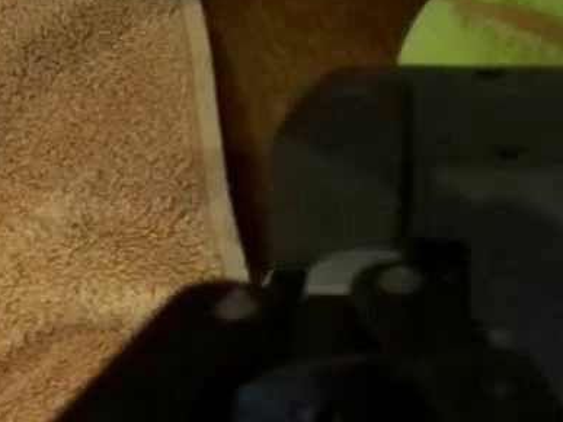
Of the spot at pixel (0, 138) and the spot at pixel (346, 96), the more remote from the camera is the spot at pixel (0, 138).
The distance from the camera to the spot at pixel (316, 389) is 11.9cm.
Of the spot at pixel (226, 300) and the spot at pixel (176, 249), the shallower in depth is the spot at pixel (226, 300).
